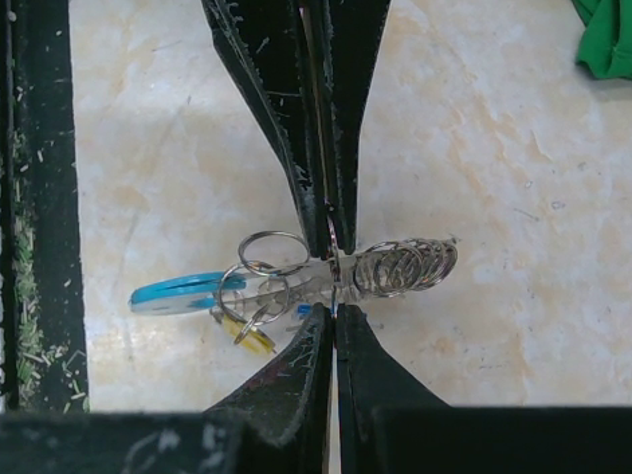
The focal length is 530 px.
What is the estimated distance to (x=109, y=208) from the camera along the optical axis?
0.32m

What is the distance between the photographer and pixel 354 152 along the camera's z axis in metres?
0.14

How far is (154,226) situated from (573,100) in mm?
307

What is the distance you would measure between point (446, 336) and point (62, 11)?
0.33m

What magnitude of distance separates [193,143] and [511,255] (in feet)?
0.72

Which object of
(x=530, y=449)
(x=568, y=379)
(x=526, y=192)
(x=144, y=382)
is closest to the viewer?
(x=530, y=449)

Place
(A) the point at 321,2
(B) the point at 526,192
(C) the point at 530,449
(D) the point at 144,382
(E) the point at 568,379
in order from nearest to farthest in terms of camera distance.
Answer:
(C) the point at 530,449 → (A) the point at 321,2 → (D) the point at 144,382 → (E) the point at 568,379 → (B) the point at 526,192

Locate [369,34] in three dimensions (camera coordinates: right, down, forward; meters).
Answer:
(0.012, -0.045, 0.116)

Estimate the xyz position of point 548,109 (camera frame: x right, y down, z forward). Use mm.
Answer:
(169, -93, 372)

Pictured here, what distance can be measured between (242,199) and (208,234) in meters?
0.03

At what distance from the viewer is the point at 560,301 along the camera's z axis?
33.8 centimetres

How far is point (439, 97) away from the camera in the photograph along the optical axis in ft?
1.20

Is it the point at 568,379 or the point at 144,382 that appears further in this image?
the point at 568,379

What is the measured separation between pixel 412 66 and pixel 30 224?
269 millimetres

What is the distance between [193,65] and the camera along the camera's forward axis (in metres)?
0.35

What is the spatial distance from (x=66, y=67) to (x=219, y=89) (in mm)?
98

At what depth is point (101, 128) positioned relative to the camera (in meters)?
0.34

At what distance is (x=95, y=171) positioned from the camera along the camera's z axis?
328 millimetres

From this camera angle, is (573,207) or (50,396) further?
(573,207)

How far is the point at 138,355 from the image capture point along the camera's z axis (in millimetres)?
305

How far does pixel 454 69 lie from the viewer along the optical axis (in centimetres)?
37.1

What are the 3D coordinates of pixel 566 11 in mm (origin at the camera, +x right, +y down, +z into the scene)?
(195, -175, 395)

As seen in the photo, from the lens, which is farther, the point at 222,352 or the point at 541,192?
the point at 541,192
